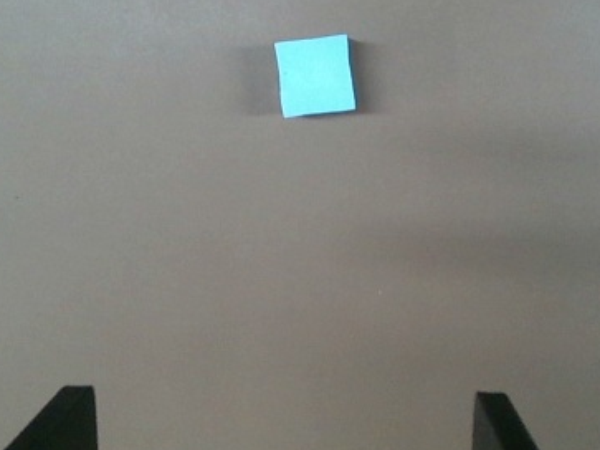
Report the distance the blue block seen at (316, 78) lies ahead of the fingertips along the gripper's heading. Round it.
roughly 0.36 metres
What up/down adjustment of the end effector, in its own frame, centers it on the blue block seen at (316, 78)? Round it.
up 0.12 metres
